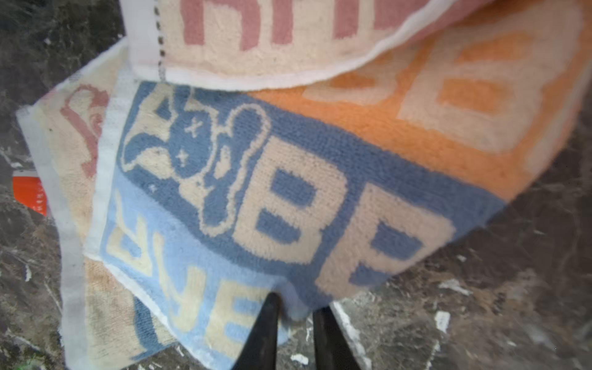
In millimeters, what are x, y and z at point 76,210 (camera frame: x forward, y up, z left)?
(135, -15, 143)

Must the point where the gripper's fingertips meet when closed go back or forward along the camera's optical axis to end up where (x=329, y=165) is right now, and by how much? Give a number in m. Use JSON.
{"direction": "back", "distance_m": 0.019}

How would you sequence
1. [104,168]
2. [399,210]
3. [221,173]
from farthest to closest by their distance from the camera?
[104,168]
[221,173]
[399,210]

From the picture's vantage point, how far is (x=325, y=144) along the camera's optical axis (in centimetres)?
7.6

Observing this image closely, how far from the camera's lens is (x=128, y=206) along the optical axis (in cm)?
11.0

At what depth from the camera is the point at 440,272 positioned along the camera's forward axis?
0.345 feet

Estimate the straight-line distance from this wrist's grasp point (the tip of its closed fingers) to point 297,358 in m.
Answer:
0.065

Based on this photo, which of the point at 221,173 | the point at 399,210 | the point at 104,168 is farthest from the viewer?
the point at 104,168

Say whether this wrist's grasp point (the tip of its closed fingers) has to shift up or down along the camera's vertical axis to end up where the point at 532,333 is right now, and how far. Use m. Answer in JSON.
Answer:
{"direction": "down", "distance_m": 0.017}

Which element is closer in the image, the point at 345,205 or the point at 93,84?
the point at 345,205

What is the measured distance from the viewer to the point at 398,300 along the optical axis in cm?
11.2

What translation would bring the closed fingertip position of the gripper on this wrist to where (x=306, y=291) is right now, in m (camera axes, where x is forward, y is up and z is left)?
(-0.013, 0.011, -0.005)

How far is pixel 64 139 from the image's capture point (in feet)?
0.435

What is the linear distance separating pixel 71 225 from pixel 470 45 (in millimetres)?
227

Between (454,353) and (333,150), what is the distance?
0.411 ft

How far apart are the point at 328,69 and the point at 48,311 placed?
287 millimetres

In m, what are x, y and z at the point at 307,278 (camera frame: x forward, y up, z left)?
(0.081, -0.034, -0.005)

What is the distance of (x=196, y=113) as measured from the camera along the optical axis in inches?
3.76

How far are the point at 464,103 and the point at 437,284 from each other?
8.6 cm

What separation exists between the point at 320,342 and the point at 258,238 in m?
0.040

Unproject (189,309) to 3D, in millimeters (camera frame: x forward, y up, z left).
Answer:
(105, -59, 54)

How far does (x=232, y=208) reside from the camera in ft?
0.292

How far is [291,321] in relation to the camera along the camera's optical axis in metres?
0.086

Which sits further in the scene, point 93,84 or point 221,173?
point 93,84

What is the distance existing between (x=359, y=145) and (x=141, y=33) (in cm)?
9.8

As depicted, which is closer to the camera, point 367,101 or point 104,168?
point 367,101

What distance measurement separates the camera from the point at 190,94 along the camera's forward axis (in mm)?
97
